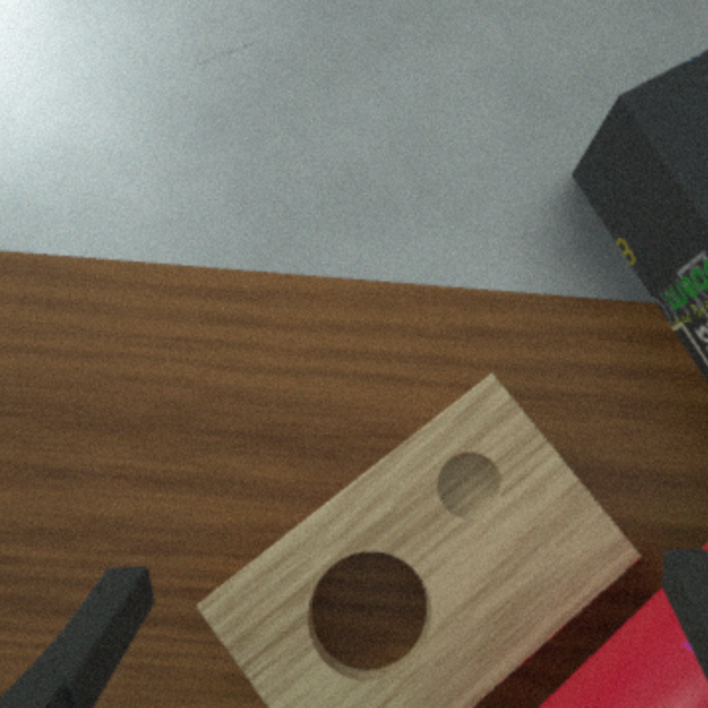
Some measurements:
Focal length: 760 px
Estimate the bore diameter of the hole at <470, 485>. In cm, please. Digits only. 1.8
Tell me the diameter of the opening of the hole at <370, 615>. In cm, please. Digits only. 3.2
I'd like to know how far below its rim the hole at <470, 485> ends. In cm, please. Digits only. 0.6
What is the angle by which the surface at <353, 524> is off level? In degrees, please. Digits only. 0
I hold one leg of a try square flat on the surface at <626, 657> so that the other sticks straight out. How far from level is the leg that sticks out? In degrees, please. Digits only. 13
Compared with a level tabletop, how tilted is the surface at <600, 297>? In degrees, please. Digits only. 6
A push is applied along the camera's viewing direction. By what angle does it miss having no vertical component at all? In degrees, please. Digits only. 77
